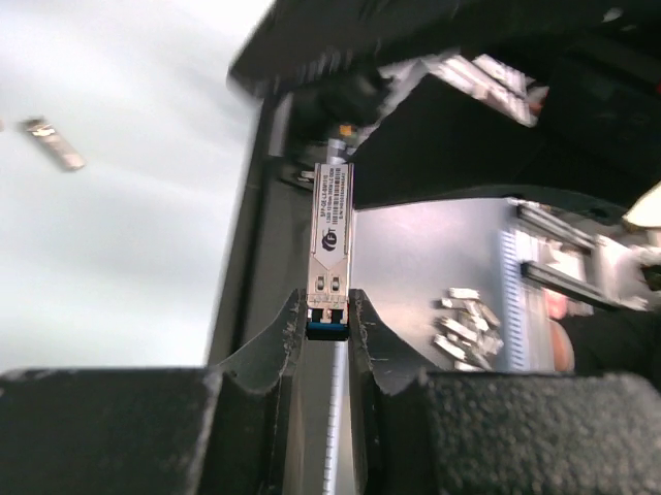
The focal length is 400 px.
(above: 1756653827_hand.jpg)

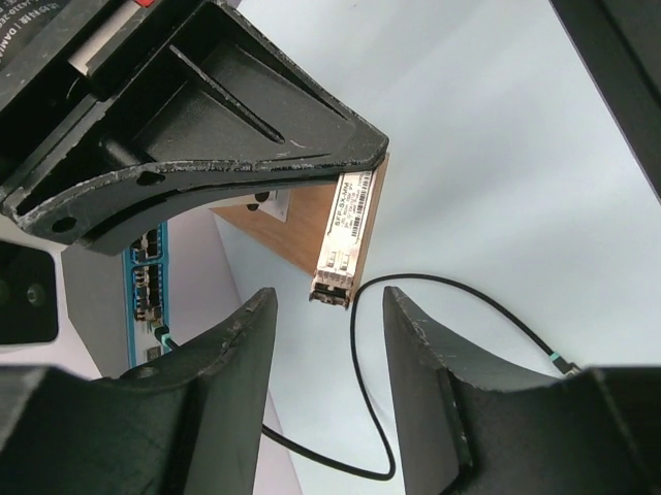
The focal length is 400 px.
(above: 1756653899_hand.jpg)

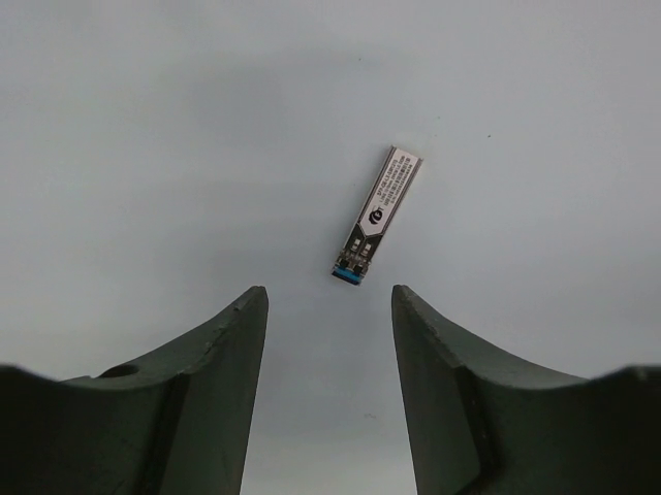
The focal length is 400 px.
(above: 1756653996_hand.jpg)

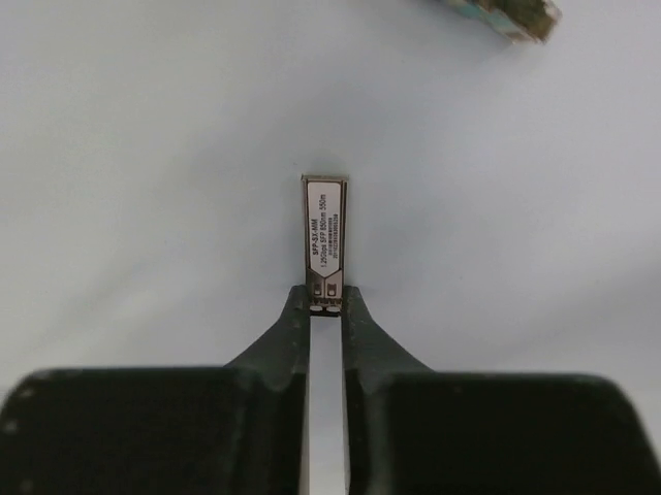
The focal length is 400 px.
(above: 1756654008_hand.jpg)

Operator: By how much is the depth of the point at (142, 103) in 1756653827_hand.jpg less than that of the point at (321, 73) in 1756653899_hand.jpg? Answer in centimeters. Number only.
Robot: 16
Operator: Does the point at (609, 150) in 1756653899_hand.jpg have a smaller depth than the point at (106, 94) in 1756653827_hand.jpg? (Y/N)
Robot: Y
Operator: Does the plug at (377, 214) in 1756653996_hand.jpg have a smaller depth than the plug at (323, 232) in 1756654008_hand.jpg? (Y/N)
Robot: N
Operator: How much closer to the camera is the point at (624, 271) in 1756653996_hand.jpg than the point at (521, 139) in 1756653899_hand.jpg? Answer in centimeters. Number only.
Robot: 25
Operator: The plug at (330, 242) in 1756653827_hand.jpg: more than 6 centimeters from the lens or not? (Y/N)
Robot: Y
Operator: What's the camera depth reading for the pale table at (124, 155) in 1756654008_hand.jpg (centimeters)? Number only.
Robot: 12
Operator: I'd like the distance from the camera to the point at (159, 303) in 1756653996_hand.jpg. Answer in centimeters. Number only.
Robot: 19
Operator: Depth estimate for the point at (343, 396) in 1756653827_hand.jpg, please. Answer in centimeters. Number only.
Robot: 48
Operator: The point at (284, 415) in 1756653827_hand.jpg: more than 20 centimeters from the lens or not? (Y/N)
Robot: N
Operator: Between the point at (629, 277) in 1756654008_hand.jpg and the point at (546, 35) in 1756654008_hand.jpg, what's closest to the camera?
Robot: point at (546, 35) in 1756654008_hand.jpg
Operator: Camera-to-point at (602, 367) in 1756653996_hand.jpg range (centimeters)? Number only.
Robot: 18
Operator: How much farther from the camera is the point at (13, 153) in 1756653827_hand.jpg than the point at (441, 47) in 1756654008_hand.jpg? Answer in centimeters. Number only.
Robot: 26
